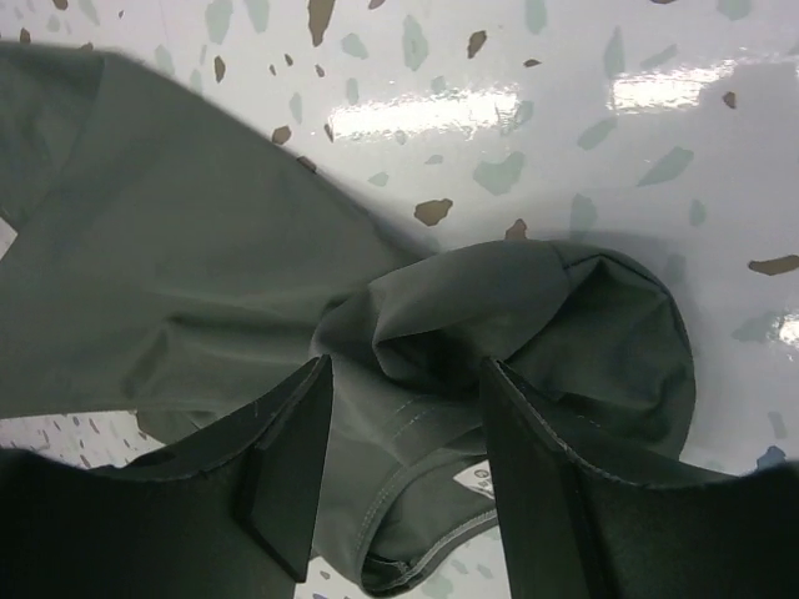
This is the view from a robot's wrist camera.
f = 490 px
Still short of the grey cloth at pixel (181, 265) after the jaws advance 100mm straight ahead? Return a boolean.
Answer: true
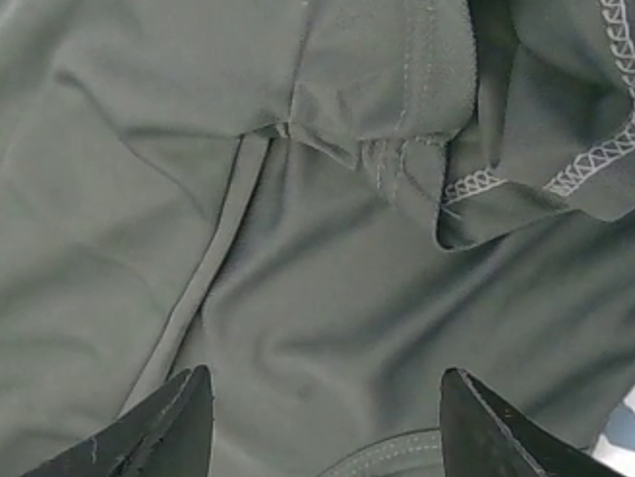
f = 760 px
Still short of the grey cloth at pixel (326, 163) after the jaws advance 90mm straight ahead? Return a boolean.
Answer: true
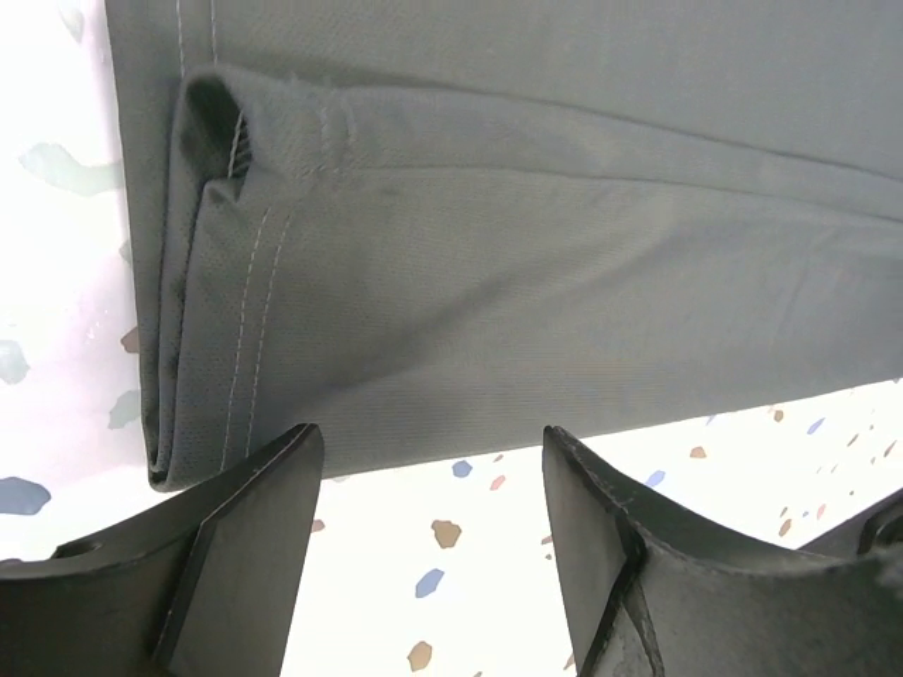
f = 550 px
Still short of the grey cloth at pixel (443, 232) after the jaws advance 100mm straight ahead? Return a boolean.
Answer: false
